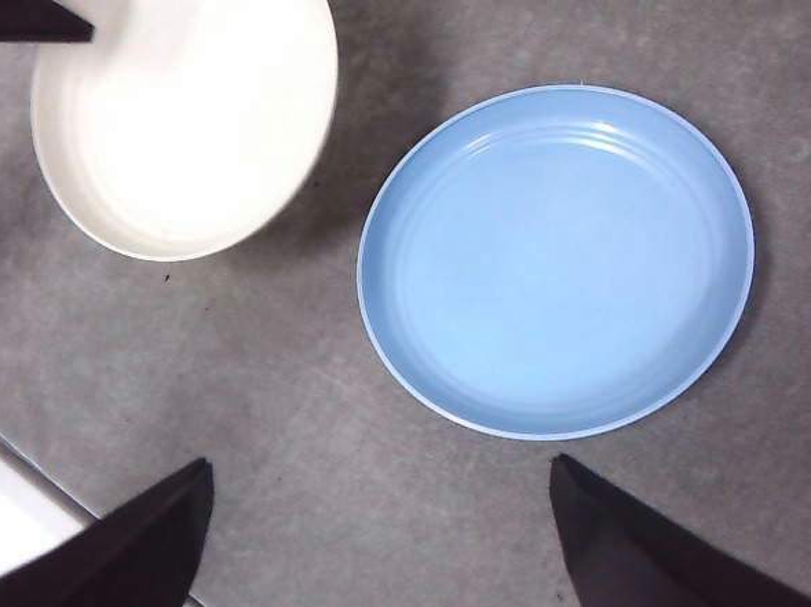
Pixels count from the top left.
**Question:** Please estimate how far the white plate at (x=182, y=124) lies ahead of the gripper tips along its pointing axis. (in centimeters)
**Answer:** Only counting the approach direction, the white plate at (x=182, y=124) is forward of the fingertip plane by 30 centimetres.

**Question:** How far is the blue plate at (x=555, y=253) in front of your fingers, counting only the direction they point (centimeters)?
**Answer:** The remaining forward travel before the fingers are even with the blue plate at (x=555, y=253) is 23 centimetres.

**Question:** How far left or right of the fingertips is the white plate at (x=182, y=124) (centimeters)?
**Answer:** To be in line with the white plate at (x=182, y=124), the fingertips should slide 12 centimetres to the left.

**Question:** From what the wrist cam shows, up or down to be dead-on the white plate at (x=182, y=124)?
**Answer:** In my own camera frame, to point at the white plate at (x=182, y=124) I have to go up.

